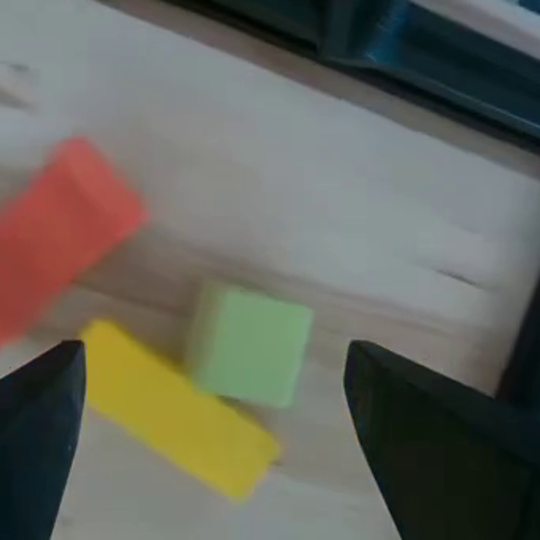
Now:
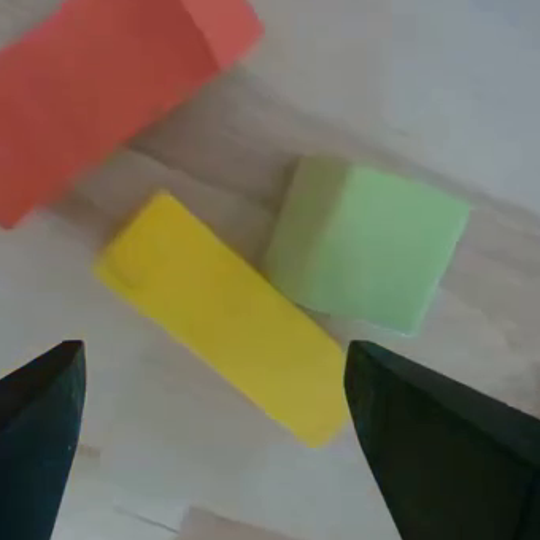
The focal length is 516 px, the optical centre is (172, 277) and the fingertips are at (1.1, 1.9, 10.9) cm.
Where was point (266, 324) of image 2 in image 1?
[187, 409]
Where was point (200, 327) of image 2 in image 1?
[137, 416]
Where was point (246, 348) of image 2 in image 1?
[174, 429]
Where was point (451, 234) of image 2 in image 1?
[300, 332]
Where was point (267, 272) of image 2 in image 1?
[185, 368]
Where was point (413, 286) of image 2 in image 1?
[284, 373]
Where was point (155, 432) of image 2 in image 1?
[115, 502]
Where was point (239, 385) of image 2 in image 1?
[171, 458]
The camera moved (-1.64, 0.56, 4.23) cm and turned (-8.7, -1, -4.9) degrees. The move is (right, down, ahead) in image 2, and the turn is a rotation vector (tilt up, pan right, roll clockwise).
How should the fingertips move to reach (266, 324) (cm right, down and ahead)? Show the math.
Match in image 1: (187, 409)
Lens distortion: small
With the camera's turn undone = (187, 409) rotated by (8.7, 1, 4.9) degrees = (188, 329)
Disparity in x = 188 - 266 = -78 px
Pixels from centre = 188 - 172 = 16 px
Depth = (focal length × move right - pixels from centre × move ahead) / disparity = (516 × (-1.64) - 16 × 4.23) / (-78) = (-846.24 - 67.68) / (-78) = -913.92 / (-78) = 11.7 cm
Right of the camera = (x - centre x) × depth / focal length = (266 - 172) × 11.7 / 516 = 2.1 cm
Down from the camera = (y - centre y) × depth / focal length = (324 - 277) × 11.7 / 516 = 1.1 cm
From the fingertips = (right, down, depth) - fingertips = (2.1, 1.1, 11.7) - (1.1, 1.9, 10.9) = (1.0, -0.8, 0.8) cm
Between the fingers? maybe
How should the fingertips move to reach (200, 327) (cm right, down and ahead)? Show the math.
Match in image 1: (137, 416)
Lens distortion: small
With the camera's turn undone = (137, 416) rotated by (8.7, 1, 4.9) degrees = (139, 332)
Disparity in x = 139 - 200 = -61 px
Pixels from centre = 139 - 172 = -33 px
Depth = (focal length × move right - pixels from centre × move ahead) / disparity = (516 × (-1.64) - (-33) × 4.23) / (-61) = (-846.24 - (-139.59)) / (-61) = -706.65 / (-61) = 11.6 cm
Right of the camera = (x - centre x) × depth / focal length = (200 - 172) × 11.6 / 516 = 0.6 cm
Down from the camera = (y - centre y) × depth / focal length = (327 - 277) × 11.6 / 516 = 1.1 cm
From the fingertips = (right, down, depth) - fingertips = (0.6, 1.1, 11.6) - (1.1, 1.9, 10.9) = (-0.5, -0.8, 0.7) cm
Between the fingers? maybe
